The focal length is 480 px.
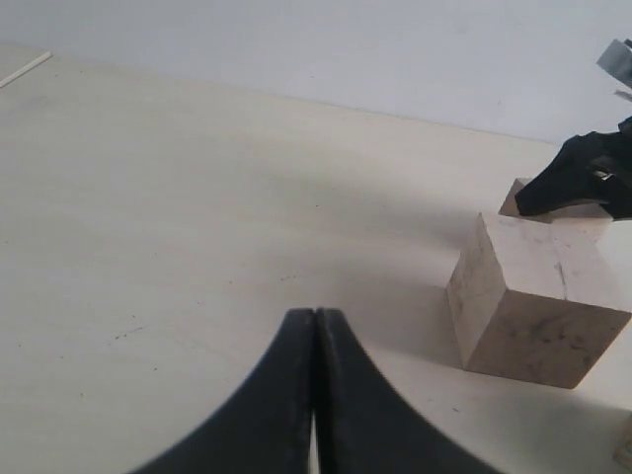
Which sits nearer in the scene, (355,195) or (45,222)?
(45,222)

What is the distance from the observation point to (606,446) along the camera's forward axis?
29.2 centimetres

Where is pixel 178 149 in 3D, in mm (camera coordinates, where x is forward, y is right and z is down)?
(515, -144, -69)

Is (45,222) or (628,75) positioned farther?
(45,222)

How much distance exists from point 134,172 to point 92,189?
4.4 centimetres

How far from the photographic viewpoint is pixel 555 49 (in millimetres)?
604

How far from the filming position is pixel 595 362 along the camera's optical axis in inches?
12.62

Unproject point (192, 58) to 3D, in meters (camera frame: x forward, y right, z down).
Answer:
(0.659, -0.165, -0.211)

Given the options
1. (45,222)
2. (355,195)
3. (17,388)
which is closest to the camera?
(17,388)

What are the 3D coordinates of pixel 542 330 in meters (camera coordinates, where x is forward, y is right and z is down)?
(0.295, 0.137, 0.069)

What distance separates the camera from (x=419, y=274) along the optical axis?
0.398 meters

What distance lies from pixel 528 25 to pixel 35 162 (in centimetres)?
56.4

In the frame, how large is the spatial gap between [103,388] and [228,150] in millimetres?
300

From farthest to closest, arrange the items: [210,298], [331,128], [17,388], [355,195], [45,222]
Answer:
1. [331,128]
2. [355,195]
3. [45,222]
4. [210,298]
5. [17,388]

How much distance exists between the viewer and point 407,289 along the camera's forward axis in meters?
0.382

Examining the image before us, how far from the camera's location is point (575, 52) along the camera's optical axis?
0.602 metres

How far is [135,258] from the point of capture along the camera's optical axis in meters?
0.375

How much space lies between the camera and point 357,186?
1.649ft

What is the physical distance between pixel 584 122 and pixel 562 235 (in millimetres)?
397

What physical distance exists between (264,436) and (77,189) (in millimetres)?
426

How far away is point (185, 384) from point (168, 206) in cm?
18.5

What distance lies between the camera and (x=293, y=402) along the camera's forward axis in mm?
76

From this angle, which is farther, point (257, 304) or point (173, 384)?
point (257, 304)
